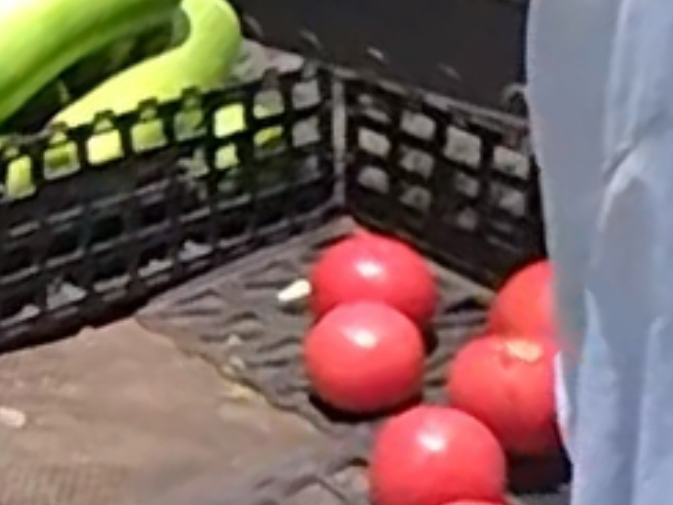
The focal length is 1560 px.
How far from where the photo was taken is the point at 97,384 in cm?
85.9

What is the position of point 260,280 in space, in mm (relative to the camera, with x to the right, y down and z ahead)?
(-49, 18, 1003)

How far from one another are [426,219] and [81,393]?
28.5cm

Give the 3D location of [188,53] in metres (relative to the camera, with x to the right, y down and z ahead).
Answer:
(-0.102, -0.137, 1.067)

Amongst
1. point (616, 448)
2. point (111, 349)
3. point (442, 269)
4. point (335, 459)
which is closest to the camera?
point (616, 448)

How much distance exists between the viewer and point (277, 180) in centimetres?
105.3

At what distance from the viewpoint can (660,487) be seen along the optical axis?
261 millimetres

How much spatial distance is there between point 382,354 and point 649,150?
0.605 metres

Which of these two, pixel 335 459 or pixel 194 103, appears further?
pixel 194 103

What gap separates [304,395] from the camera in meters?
0.873

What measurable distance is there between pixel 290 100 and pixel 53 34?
19.0 cm

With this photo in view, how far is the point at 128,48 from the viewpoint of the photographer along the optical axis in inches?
39.83

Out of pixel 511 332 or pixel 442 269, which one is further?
pixel 442 269

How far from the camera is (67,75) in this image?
0.958 metres

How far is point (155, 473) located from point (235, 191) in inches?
11.34

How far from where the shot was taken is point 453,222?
3.335 ft

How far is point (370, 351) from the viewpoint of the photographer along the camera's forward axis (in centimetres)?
86.1

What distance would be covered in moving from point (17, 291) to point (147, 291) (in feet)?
0.383

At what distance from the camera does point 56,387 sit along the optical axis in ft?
2.791

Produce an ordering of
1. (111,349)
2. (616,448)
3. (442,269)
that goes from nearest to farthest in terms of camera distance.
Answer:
(616,448) → (111,349) → (442,269)

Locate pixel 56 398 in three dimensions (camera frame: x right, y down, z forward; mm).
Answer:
(-150, 79, 830)

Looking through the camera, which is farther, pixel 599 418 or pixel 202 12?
pixel 202 12

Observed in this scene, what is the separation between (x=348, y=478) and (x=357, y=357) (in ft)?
0.263
